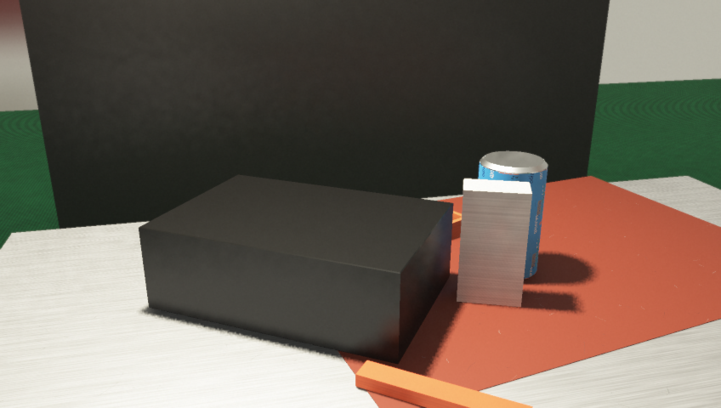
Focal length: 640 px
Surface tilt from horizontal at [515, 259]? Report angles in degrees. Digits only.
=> 90
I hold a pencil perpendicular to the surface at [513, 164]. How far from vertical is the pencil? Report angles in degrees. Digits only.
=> 2
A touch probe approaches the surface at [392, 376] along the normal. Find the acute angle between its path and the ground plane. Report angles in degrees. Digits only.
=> 90
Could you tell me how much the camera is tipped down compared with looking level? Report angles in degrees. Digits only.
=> 20
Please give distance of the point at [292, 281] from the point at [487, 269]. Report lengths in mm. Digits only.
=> 186
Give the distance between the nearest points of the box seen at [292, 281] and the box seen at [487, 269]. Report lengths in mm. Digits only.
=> 13
